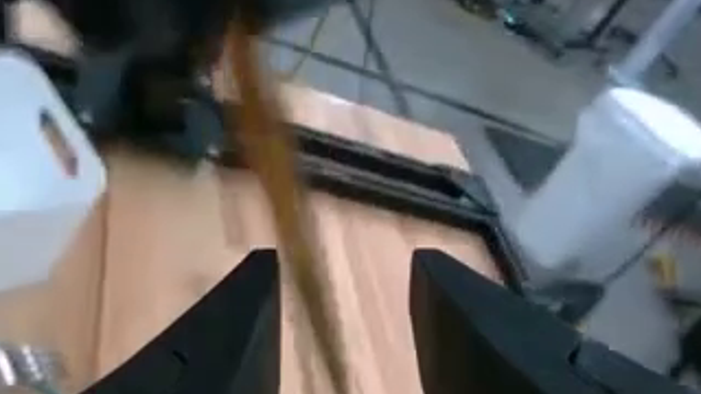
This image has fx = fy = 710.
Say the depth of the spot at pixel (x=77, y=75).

0.57 m

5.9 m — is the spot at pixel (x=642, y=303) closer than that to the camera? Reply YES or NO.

YES

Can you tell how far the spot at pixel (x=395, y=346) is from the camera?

0.56 m

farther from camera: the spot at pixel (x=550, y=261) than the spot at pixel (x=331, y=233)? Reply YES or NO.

YES

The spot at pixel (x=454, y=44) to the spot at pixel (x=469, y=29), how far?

0.40 m

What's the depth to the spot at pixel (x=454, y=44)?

3.90 m

